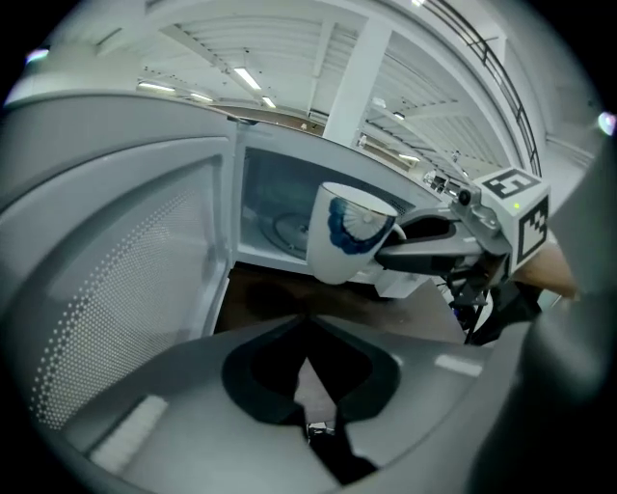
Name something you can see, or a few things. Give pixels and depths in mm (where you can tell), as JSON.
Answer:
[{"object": "cup", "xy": [349, 233]}, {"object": "brown bench", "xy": [289, 302], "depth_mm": 250}, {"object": "open door", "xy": [126, 289]}]

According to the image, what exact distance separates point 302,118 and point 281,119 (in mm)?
750

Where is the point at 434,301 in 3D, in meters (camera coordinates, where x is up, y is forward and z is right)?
(-0.181, 0.376, 0.418)

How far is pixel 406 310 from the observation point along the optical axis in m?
0.319

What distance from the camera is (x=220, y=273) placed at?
0.186m

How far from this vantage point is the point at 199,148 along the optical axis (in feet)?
0.247

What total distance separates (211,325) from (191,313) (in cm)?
4.5

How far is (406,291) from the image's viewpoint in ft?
0.986

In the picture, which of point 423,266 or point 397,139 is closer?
point 423,266

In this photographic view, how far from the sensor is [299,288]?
0.922ft

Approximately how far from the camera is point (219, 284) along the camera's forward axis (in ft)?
0.586

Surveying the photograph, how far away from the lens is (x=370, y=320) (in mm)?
271

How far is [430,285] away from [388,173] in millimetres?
505

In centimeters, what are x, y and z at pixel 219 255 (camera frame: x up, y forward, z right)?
(-1.1, 18.6, -12.5)

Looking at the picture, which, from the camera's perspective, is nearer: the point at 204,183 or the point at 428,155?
the point at 204,183

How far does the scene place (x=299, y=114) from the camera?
13.459 ft

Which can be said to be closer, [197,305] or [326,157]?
[197,305]

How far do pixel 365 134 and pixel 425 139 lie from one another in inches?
186.75
